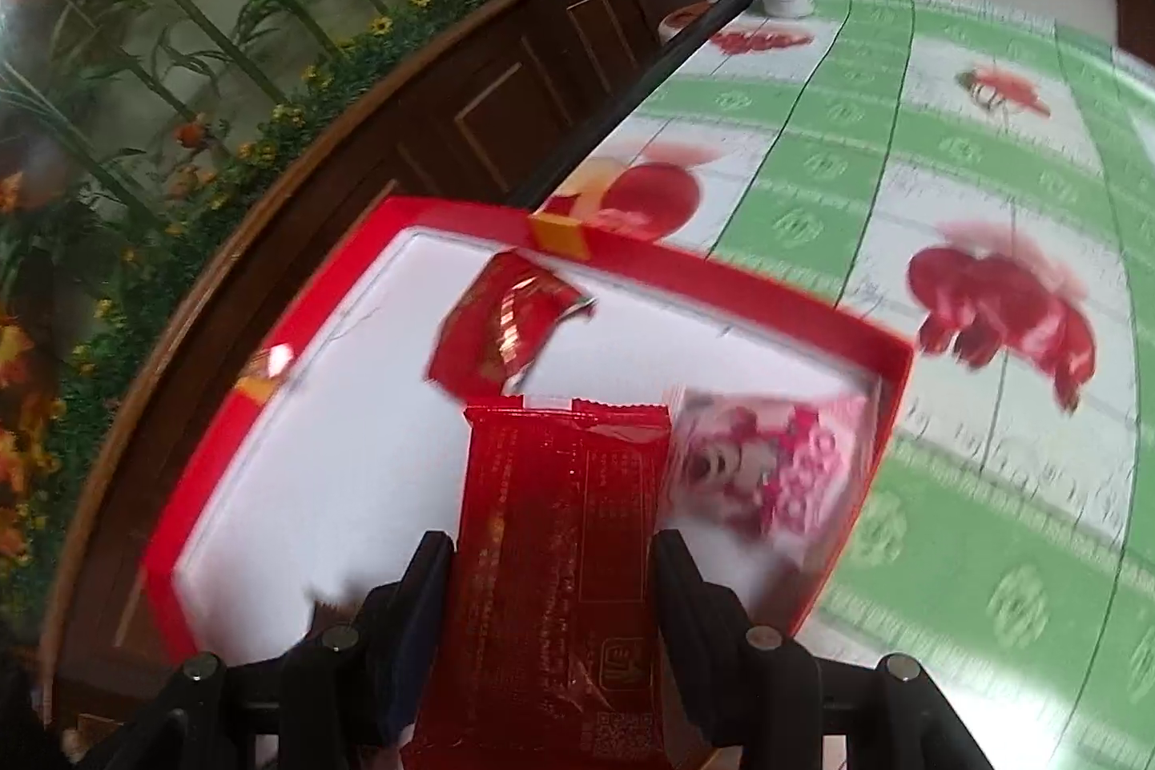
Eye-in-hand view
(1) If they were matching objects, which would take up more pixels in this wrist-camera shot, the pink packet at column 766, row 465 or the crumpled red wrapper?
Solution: the pink packet
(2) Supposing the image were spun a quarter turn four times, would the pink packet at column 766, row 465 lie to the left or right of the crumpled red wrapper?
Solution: right
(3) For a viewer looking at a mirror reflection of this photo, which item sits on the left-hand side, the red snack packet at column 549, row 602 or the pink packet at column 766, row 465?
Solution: the pink packet
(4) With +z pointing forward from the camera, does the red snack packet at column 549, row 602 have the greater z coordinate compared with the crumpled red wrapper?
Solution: no
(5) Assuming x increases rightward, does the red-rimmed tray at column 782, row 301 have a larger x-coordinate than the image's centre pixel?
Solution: yes
